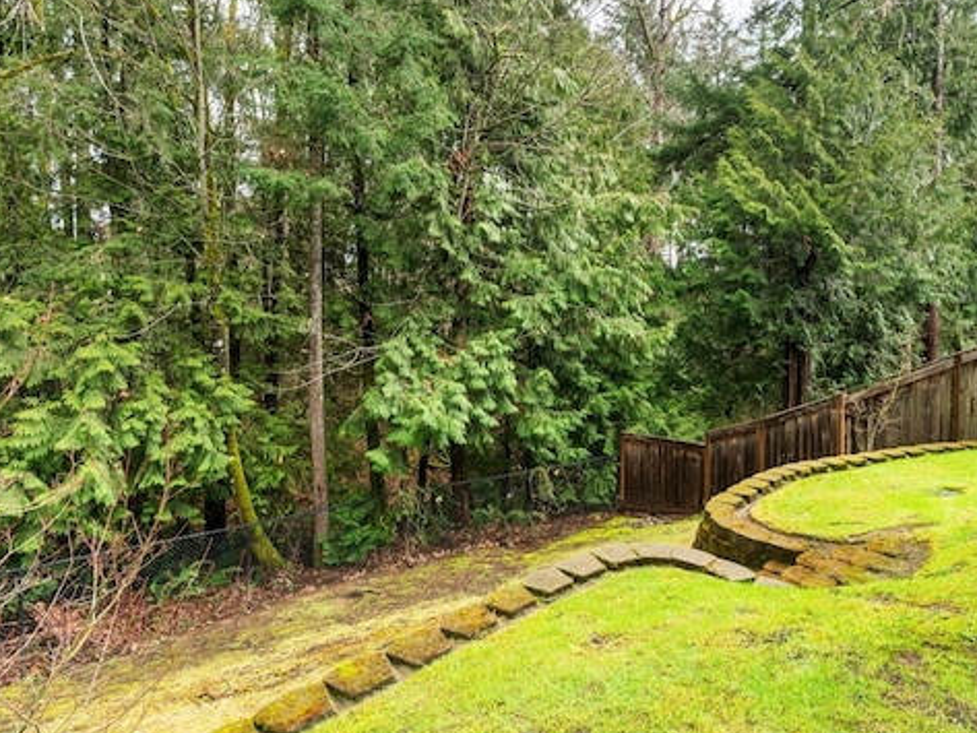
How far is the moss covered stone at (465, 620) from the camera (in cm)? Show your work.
Endpoints: (443, 631), (494, 614)
True size ≈ 33.4 cm
Size in pixels = √((494 − 443)² + (631 − 614)²) = 54 px
Focal length ≈ 620 px
Depth = focal length × true size / size in pixels = 620 × 33.4 / 54 = 383.5 cm
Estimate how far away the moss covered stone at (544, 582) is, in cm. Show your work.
Endpoints: (521, 581), (573, 582)
True size ≈ 35.8 cm
Size in pixels = √((573 − 521)² + (582 − 581)²) = 52 px
Depth = focal length × true size / size in pixels = 620 × 35.8 / 52 = 426.8 cm
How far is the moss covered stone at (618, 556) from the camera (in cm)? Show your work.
Endpoints: (597, 558), (636, 553)
True size ≈ 29.6 cm
Size in pixels = √((636 − 597)² + (558 − 553)²) = 39 px
Depth = focal length × true size / size in pixels = 620 × 29.6 / 39 = 470.6 cm
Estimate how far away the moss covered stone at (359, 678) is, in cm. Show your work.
Endpoints: (330, 692), (388, 659)
True size ≈ 35.2 cm
Size in pixels = √((388 − 330)² + (692 − 659)²) = 67 px
Depth = focal length × true size / size in pixels = 620 × 35.2 / 67 = 325.7 cm
